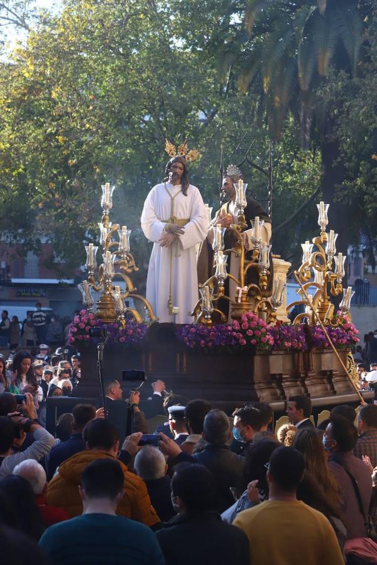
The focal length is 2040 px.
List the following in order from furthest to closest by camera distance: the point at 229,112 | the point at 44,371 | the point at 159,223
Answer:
the point at 229,112 → the point at 44,371 → the point at 159,223

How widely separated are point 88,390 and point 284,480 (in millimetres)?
16471

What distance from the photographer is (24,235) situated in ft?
218

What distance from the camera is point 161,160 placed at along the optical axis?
2262 inches

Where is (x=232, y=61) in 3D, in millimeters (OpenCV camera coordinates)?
(1182, -5893, 54348)

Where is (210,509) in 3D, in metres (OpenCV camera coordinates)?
(0.10, 1.00, 8.97)

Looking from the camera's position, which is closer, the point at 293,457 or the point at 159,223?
the point at 293,457

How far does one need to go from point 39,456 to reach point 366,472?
2.15m

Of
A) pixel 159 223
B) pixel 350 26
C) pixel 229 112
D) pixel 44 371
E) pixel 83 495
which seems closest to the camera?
pixel 83 495

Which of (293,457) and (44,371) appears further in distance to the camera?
(44,371)

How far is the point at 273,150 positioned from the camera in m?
61.2

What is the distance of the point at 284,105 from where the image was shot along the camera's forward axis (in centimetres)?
5144

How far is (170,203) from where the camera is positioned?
2645 cm

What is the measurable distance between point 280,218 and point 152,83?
8.38 meters

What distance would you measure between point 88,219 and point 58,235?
3731mm

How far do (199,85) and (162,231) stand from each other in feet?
98.8

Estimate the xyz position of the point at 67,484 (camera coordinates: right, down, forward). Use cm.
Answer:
(-65, 109, 1098)

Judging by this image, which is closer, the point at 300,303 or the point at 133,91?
the point at 300,303

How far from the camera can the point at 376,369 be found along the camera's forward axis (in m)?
37.6

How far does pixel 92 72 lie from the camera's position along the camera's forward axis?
186ft

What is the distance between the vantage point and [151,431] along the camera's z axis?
20.6 metres

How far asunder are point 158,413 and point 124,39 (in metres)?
35.9

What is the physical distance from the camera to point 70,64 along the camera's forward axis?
5643cm
